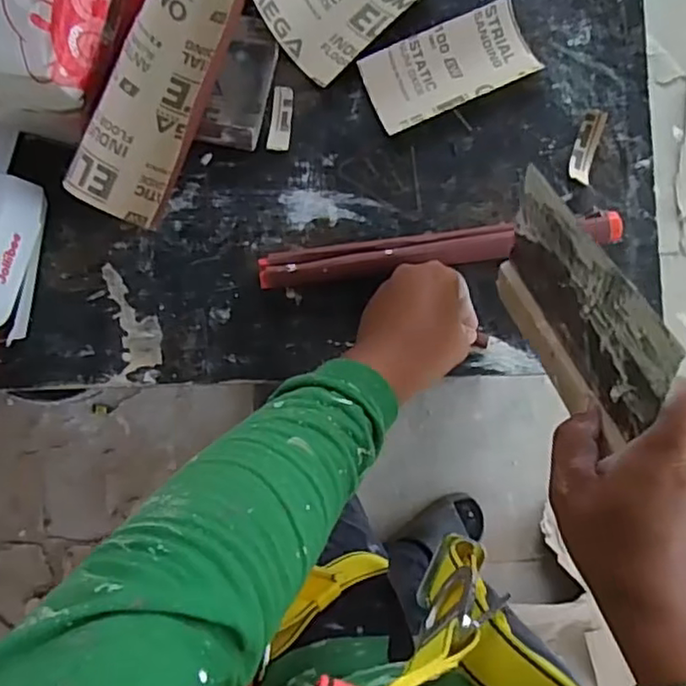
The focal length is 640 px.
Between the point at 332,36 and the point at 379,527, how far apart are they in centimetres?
99.3

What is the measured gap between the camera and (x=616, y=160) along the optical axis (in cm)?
59.1

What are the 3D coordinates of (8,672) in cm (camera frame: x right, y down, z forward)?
(-11.4, 11.3, 21.9)

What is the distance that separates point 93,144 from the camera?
55.6cm

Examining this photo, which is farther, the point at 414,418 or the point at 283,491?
the point at 414,418

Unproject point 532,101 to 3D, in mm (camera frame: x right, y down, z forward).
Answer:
(178, -226, 600)

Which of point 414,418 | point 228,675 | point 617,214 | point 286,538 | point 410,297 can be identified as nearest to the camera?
point 228,675

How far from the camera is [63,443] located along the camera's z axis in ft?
4.463

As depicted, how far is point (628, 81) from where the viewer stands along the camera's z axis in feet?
1.949

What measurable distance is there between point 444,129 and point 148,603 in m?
0.491

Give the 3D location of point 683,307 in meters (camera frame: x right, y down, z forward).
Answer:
(0.717, -0.076, 1.348)

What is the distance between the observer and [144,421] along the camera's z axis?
135.0 cm

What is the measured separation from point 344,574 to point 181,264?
315mm

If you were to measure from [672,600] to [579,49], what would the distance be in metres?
0.485

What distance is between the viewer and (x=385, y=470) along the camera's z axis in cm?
135.4

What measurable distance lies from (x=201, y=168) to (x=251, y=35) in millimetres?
134

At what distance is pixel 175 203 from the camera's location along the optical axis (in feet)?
1.965

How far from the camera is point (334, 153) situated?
60.1cm

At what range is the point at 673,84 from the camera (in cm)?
137.0

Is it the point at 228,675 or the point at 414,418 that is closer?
the point at 228,675

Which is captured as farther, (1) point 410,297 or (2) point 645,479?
(1) point 410,297

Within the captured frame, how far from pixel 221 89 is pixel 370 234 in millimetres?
196

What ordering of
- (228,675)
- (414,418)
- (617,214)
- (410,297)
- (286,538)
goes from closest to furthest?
(228,675), (286,538), (410,297), (617,214), (414,418)
